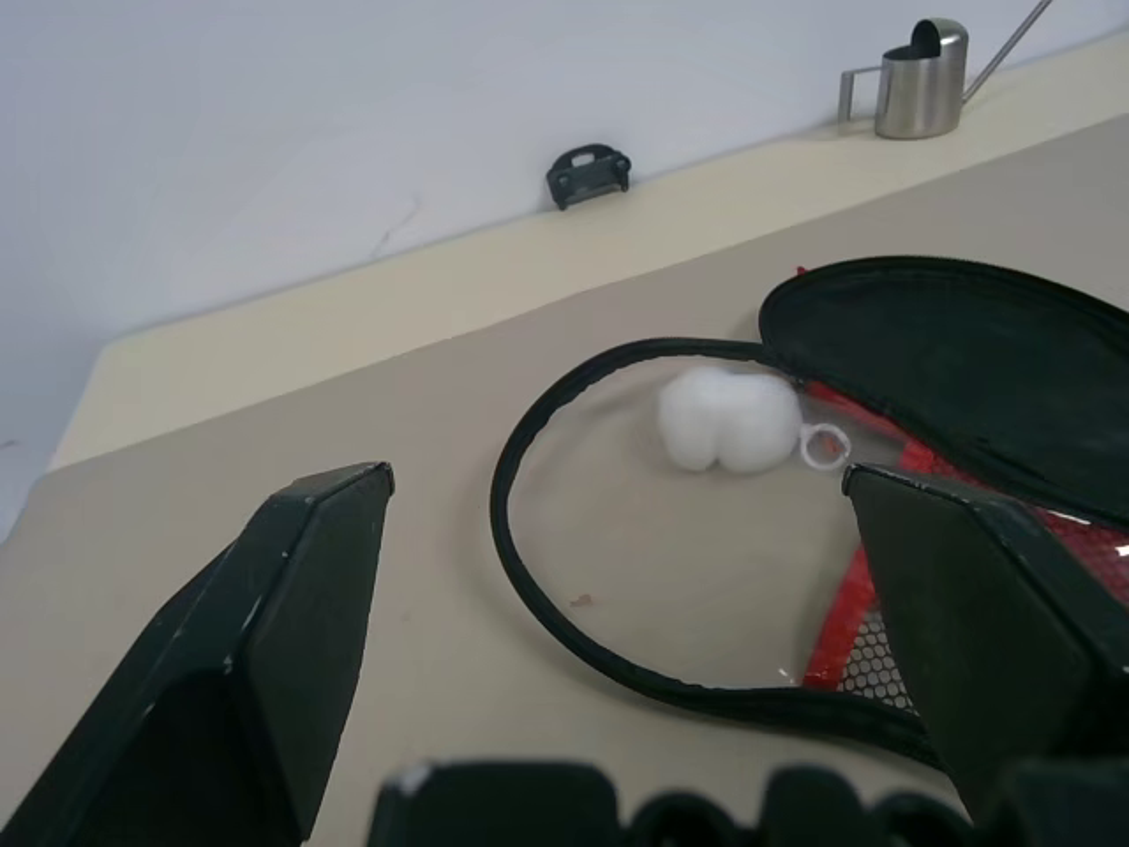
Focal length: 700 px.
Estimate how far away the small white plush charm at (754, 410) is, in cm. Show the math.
True size ≈ 4.4 cm
Edges: (754, 374), (754, 472)
Apparent size = 472 − 374 = 98 px
Depth = focal length × true size / apparent size = 700 × 4.4 / 98 = 31.4 cm
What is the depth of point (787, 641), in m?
0.25
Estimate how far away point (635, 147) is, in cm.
68.5
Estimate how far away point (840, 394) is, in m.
0.32
